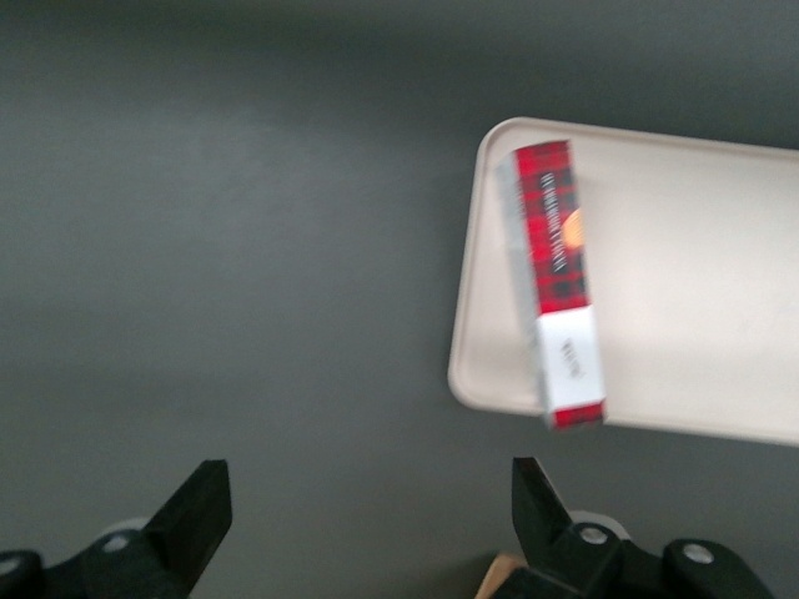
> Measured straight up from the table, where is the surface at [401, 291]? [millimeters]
0 mm.
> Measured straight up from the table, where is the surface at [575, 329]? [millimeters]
48 mm.
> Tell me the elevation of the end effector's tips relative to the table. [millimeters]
298 mm.
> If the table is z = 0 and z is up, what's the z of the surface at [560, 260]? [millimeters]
53 mm.
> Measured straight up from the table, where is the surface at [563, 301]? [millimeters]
50 mm.
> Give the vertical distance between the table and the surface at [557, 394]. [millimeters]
47 mm.
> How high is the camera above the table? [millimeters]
453 mm.
